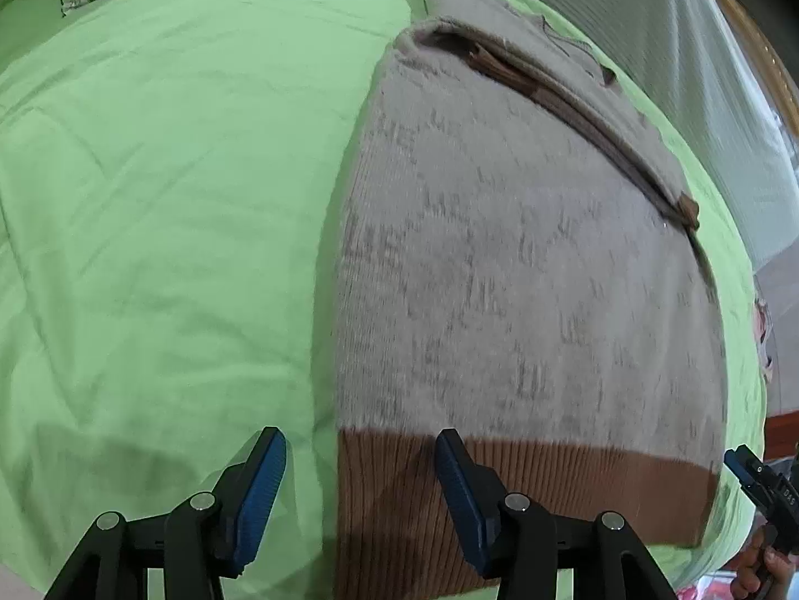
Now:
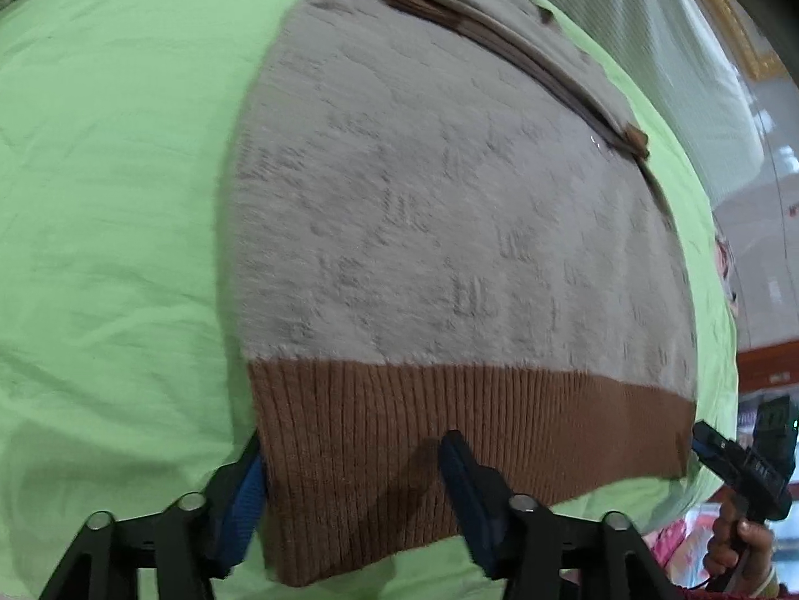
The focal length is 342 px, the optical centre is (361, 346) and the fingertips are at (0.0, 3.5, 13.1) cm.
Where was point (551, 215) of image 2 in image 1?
[606, 297]
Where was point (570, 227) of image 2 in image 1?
[622, 307]
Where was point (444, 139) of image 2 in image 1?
[522, 223]
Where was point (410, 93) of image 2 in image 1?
[493, 172]
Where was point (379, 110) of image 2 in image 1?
[467, 190]
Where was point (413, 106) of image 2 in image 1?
[497, 186]
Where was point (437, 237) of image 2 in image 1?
[509, 322]
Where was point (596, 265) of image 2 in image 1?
[641, 344]
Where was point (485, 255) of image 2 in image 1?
[548, 339]
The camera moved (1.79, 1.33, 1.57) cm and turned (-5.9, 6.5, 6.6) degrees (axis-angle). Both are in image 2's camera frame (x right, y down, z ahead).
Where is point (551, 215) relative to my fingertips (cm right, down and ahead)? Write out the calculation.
Same point in image 1: (606, 297)
Lens distortion: too large to triangulate
Estimated depth ≈ 18.2 cm
Right of the camera ≈ 12.1 cm
Down from the camera ≈ -8.3 cm
Offset = (right, down, depth) − fingertips = (12.1, -8.3, 18.2) − (0.0, 3.5, 13.1) = (12.1, -11.8, 5.1) cm
Would closing now pinch that exact spot? no
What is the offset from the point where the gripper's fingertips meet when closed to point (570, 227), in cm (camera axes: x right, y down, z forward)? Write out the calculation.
Same point in image 1: (622, 307)
Lens distortion: too large to triangulate
Estimated depth ≈ 19.3 cm
Right of the camera ≈ 14.4 cm
Down from the camera ≈ -8.2 cm
Offset = (right, down, depth) − fingertips = (14.4, -8.2, 19.3) − (0.0, 3.5, 13.1) = (14.4, -11.7, 6.2) cm
Would closing now pinch that exact spot? no
